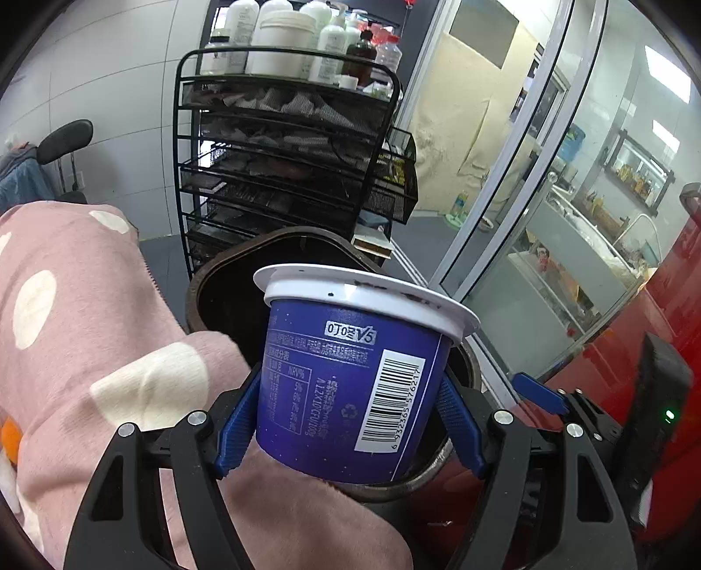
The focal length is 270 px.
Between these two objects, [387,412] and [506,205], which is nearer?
[387,412]

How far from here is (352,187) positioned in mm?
522

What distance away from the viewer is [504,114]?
134.6cm

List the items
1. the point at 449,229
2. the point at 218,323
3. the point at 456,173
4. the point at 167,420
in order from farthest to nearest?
the point at 449,229 > the point at 456,173 > the point at 218,323 > the point at 167,420

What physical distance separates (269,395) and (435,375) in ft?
0.174

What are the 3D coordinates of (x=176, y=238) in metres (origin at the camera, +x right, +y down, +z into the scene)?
(-0.897, -0.282, 1.144)

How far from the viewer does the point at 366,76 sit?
43.4cm

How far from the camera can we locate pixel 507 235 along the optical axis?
0.853m

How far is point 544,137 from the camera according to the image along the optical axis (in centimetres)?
64.4

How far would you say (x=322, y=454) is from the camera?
6.8cm

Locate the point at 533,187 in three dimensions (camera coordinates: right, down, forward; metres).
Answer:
(0.613, -0.356, 0.702)

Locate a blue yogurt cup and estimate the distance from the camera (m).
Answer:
[350,386], 0.070 m

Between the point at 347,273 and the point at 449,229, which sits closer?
the point at 347,273

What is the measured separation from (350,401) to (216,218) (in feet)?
2.311

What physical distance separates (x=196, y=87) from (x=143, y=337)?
56.6 centimetres

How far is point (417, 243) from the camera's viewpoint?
1603 mm

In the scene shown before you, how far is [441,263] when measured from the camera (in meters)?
1.209

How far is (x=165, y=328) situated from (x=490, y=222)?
1.115 meters
